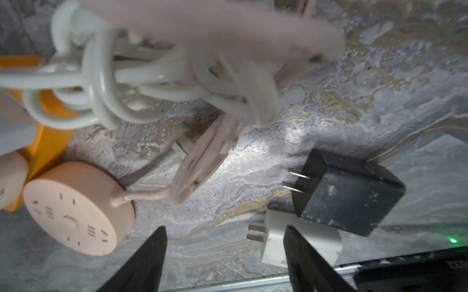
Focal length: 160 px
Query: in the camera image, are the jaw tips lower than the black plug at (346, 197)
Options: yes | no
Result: yes
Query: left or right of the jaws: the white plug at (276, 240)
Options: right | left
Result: right
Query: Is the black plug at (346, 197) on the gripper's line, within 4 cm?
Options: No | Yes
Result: No
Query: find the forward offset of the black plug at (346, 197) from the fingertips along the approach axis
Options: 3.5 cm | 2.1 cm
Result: 2.1 cm
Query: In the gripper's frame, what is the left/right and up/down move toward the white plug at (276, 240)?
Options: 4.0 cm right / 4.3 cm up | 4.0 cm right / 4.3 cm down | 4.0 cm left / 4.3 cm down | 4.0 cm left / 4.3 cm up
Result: 4.0 cm right / 4.3 cm down
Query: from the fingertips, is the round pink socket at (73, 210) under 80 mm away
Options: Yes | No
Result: No
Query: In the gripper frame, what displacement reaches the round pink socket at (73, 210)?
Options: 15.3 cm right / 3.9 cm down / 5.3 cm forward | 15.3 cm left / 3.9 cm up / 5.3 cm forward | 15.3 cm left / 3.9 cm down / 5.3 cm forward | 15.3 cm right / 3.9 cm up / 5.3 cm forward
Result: 15.3 cm left / 3.9 cm down / 5.3 cm forward
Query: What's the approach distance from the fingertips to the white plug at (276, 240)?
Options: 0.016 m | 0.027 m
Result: 0.027 m
